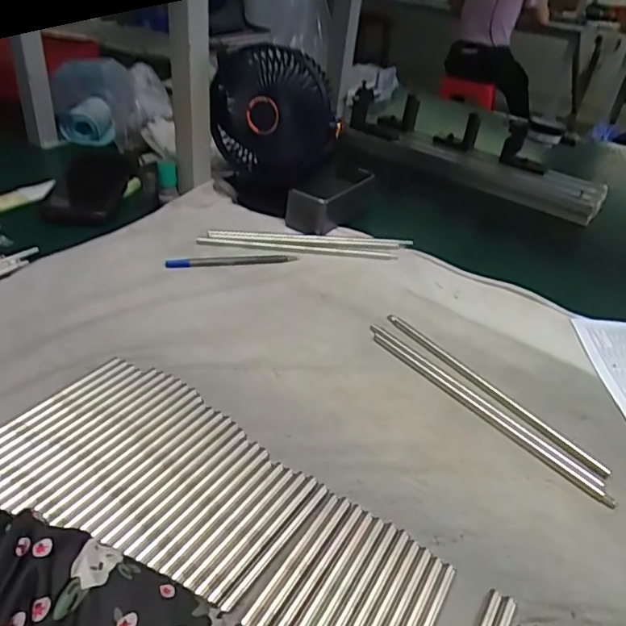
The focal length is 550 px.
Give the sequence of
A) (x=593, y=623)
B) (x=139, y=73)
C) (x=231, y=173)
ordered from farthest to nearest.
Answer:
(x=139, y=73) > (x=231, y=173) > (x=593, y=623)

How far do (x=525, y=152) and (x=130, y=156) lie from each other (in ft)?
2.040

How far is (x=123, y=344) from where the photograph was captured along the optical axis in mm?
464

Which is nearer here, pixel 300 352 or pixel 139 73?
pixel 300 352

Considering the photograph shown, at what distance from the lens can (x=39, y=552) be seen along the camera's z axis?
0.210 metres

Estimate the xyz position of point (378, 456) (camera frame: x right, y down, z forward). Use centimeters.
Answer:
(4.8, 10.4, 39.8)

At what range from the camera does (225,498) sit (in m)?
0.353

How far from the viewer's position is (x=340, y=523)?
13.67 inches

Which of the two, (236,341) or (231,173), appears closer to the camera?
(236,341)

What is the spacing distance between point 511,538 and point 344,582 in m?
0.116

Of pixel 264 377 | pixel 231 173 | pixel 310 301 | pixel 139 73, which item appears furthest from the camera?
pixel 139 73

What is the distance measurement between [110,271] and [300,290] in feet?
0.636

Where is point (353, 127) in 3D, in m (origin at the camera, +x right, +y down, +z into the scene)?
(0.071, -0.325, 0.956)

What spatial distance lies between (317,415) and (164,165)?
0.482 metres

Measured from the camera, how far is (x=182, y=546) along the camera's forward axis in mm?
323

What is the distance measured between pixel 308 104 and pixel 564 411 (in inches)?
16.75

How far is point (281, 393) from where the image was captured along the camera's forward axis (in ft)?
1.440

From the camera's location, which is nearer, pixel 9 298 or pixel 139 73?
pixel 9 298

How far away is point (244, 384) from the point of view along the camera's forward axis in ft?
1.469

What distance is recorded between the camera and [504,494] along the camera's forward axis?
0.379m

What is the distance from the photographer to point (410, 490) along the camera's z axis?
1.233ft

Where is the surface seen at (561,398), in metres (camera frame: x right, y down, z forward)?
(0.210, 0.072, 0.464)

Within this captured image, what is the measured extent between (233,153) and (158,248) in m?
0.176
